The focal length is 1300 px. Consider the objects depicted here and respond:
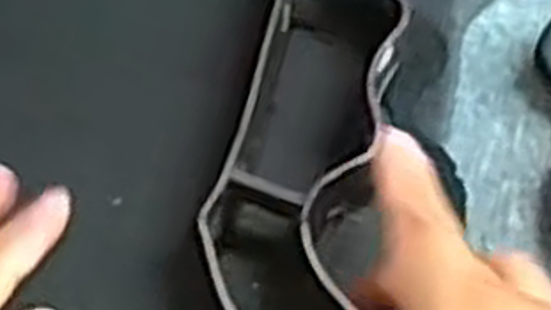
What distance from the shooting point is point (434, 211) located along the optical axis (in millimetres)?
392

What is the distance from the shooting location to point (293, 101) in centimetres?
49.1

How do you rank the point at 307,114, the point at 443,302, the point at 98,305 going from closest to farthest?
1. the point at 443,302
2. the point at 98,305
3. the point at 307,114

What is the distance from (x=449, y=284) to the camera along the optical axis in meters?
0.368

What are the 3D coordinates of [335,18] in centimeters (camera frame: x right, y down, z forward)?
(2.4, -5.3, 50.8)

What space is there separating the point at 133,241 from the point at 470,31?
0.548 feet

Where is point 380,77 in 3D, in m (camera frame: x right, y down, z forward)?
(0.037, -0.028, 0.463)

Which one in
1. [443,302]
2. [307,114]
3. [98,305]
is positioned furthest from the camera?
[307,114]

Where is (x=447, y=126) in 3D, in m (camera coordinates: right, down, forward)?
(0.067, -0.011, 0.503)

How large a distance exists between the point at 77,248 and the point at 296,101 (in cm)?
9.9

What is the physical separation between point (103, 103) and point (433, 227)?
0.169 metres

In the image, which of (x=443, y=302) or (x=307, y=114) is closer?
(x=443, y=302)

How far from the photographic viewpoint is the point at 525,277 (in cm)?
40.5

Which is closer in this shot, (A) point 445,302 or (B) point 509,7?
(A) point 445,302

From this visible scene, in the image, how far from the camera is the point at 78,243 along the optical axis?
459mm

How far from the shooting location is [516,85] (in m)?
0.518

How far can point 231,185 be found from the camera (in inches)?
17.29

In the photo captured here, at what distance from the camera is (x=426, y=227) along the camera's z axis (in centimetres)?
38.5

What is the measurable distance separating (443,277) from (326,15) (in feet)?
0.545

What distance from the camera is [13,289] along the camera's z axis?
0.417m

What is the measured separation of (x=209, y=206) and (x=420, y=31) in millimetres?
116

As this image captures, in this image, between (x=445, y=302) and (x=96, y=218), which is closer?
(x=445, y=302)

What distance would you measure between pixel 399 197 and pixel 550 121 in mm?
134
